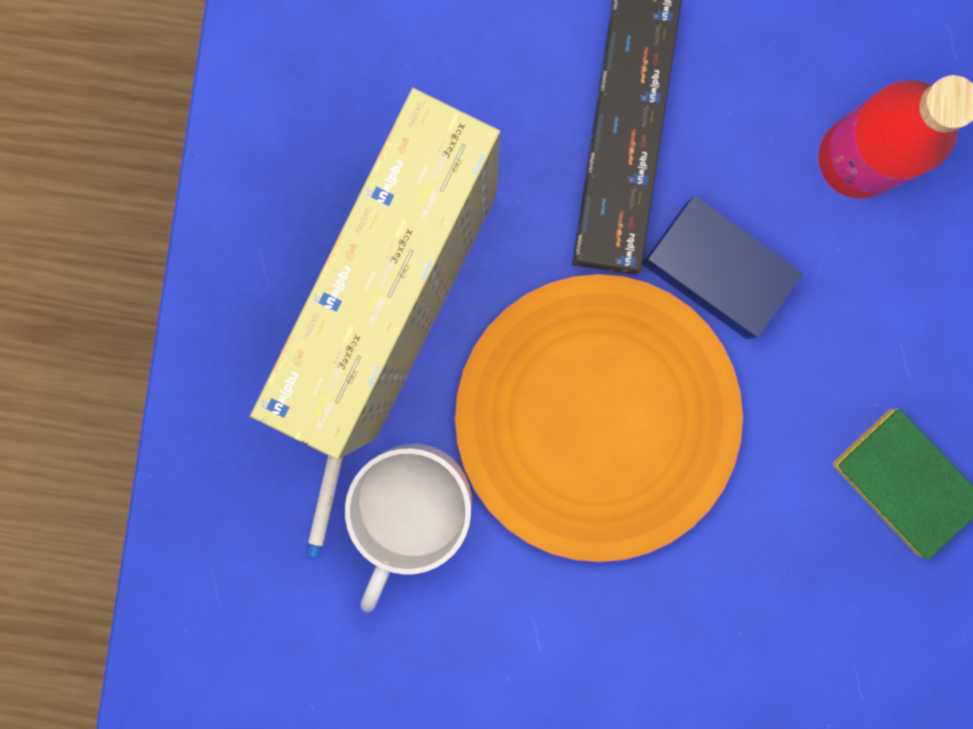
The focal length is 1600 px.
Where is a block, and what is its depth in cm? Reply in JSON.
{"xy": [722, 268], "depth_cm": 110.1}
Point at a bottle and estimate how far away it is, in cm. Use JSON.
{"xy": [895, 136], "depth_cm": 98.5}
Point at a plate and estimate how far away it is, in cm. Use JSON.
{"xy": [598, 418], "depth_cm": 114.6}
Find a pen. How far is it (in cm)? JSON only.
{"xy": [323, 507], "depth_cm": 113.9}
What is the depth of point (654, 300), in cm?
113.1
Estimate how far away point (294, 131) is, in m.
1.152
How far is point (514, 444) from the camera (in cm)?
114.4
